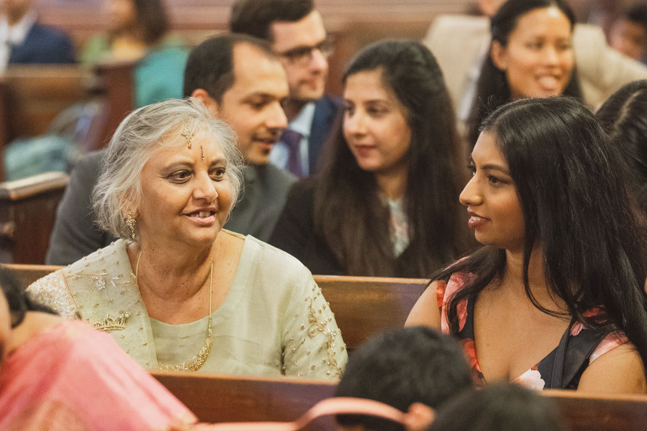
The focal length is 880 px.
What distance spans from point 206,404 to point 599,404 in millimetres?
815

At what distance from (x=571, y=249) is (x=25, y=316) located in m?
1.25

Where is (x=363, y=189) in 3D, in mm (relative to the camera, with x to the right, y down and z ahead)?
(148, -96, 3225)

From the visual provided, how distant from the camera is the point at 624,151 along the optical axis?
2844 mm

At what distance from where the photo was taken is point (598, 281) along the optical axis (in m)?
2.09

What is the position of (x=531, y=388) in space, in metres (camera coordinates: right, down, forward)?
(0.48, 0.40, 2.04)

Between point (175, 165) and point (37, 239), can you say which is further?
point (37, 239)

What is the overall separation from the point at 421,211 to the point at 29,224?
5.45 feet

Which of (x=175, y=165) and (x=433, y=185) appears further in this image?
(x=433, y=185)

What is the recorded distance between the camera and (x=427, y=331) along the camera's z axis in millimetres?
1542

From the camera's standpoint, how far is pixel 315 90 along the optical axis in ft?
13.1

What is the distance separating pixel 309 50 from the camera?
13.0 ft

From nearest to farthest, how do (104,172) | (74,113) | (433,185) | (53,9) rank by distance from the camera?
(104,172)
(433,185)
(74,113)
(53,9)

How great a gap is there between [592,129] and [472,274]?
0.47m

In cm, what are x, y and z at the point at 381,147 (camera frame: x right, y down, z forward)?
(21, -25, 319)

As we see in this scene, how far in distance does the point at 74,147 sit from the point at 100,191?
3.12 m

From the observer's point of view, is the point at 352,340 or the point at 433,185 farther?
the point at 433,185

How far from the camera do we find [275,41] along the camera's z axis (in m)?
3.98

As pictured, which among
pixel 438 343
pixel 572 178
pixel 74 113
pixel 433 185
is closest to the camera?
pixel 438 343

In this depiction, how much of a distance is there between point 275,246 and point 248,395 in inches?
48.4

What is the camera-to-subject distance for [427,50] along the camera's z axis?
10.8ft

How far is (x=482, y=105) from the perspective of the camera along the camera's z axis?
306cm

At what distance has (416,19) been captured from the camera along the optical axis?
22.4 feet
